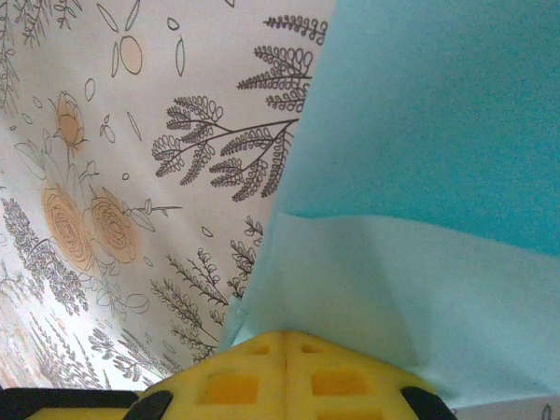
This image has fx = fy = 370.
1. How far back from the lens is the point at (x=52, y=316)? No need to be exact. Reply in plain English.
It's about 222 millimeters away.
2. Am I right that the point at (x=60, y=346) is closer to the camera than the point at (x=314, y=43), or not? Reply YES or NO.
NO
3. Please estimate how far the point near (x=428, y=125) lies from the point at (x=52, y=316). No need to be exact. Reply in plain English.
It comes to 245 millimeters.
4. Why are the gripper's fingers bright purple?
They aren't purple; the gripper's fingers are yellow.
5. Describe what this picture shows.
A yellow gripper is at the bottom edge of the view, by a folded light blue sheet of material on a white surface with a botanical print.
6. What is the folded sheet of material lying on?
It is lying on a white surface printed with flowers and leaves.
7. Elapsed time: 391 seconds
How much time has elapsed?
391 seconds have elapsed.
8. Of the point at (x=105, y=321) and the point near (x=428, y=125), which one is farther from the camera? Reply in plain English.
My answer is the point at (x=105, y=321).
